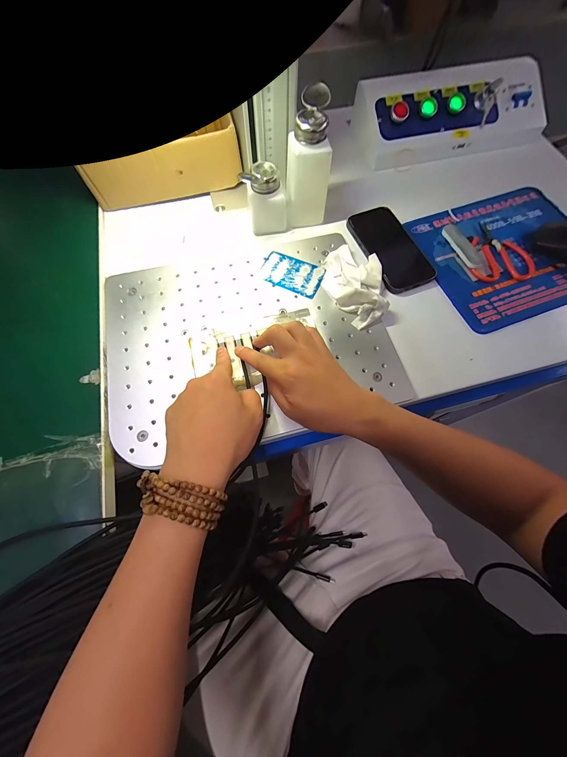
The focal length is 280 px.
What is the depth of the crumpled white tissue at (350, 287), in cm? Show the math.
Opposite edges: (332, 251), (383, 314)
Actual size: about 10.9 cm
Apparent size = sqrt((383 - 332)^2 + (314 - 251)^2) = 81 px
Depth = focal length * actual size / apparent size = 280 * 10.9 / 81 = 37.7 cm
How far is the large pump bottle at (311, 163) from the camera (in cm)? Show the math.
Opposite edges: (312, 83), (306, 226)
Actual size: about 19.2 cm
Apparent size = sqrt((312 - 306)^2 + (226 - 83)^2) = 143 px
Depth = focal length * actual size / apparent size = 280 * 19.2 / 143 = 37.6 cm
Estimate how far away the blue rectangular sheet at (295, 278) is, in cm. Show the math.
Opposite edges: (262, 264), (320, 284)
Actual size: about 8.5 cm
Apparent size = sqrt((320 - 262)^2 + (284 - 264)^2) = 61 px
Depth = focal length * actual size / apparent size = 280 * 8.5 / 61 = 39.0 cm
